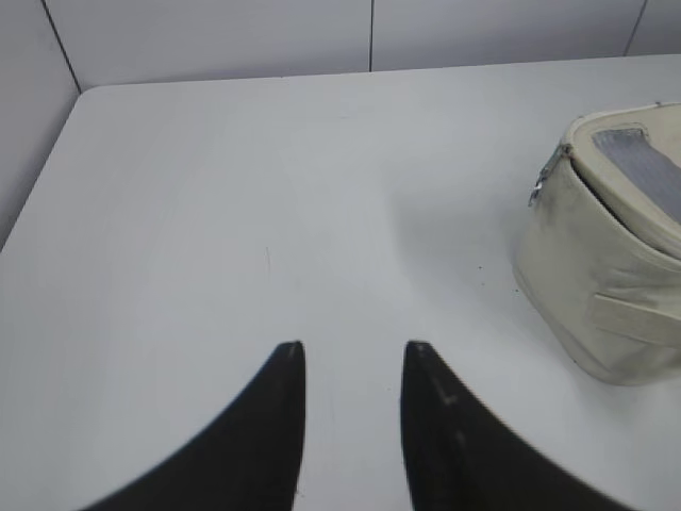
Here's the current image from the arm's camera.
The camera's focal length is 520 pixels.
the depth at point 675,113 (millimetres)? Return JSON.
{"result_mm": 381}
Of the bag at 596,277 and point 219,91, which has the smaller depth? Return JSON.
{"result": "bag at 596,277"}
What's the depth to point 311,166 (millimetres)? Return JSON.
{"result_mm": 571}
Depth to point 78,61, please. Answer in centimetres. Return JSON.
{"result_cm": 68.6}
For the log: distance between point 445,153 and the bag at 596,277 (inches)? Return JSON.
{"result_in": 10.5}
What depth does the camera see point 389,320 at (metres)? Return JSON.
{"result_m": 0.431}
